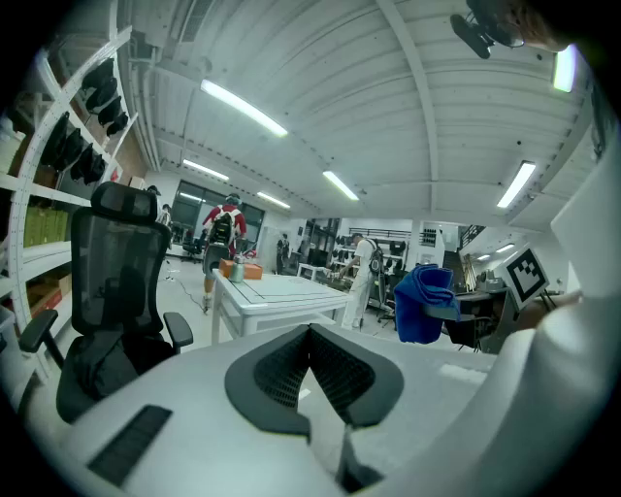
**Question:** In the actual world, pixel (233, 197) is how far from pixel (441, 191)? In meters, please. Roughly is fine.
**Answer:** 4.0m

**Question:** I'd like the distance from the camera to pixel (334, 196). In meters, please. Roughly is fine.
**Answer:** 4.2m

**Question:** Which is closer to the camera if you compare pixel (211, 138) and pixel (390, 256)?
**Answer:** Pixel (211, 138)

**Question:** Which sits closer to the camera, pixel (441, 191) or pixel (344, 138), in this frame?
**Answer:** Pixel (344, 138)

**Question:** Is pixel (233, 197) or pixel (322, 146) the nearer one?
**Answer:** Pixel (233, 197)

